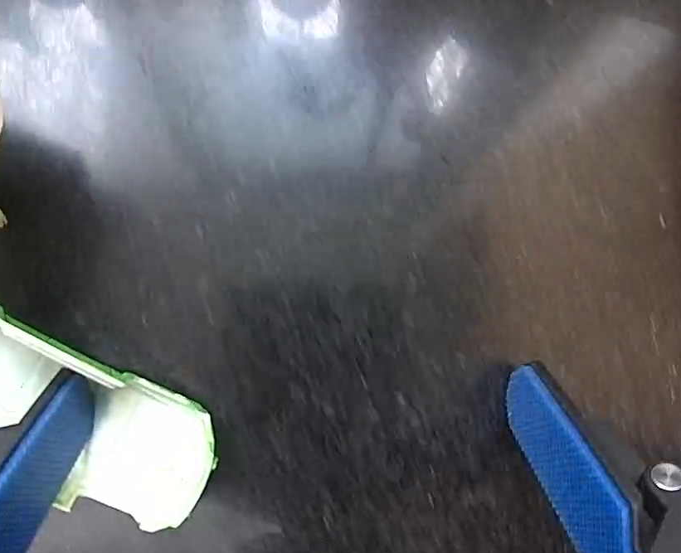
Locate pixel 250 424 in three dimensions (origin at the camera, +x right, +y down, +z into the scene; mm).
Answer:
(-22, 37, 121)

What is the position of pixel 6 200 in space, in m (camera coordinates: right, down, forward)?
(-0.097, -0.021, 0.126)

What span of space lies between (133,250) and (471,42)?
0.362 feet

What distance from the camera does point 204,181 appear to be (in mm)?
126

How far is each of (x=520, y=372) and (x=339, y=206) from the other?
0.196ft

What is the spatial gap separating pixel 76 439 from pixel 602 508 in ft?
0.343

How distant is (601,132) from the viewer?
0.432 feet

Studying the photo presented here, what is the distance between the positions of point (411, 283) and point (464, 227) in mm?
20

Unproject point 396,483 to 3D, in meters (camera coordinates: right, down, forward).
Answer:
(0.015, 0.052, 0.121)

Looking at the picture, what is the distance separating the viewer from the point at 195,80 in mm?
129

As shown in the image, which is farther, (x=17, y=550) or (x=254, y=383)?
(x=254, y=383)

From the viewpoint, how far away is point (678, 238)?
0.129m

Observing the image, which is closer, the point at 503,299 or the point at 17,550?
the point at 17,550

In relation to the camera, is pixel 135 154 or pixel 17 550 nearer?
pixel 17 550

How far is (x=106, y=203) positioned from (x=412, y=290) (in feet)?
0.271

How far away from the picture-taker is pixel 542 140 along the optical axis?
0.428 ft

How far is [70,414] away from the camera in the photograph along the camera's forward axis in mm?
95

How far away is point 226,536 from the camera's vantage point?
0.392 feet

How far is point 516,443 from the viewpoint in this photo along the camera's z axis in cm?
12.2

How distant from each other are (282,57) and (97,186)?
0.202 ft

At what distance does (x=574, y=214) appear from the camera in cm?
12.8
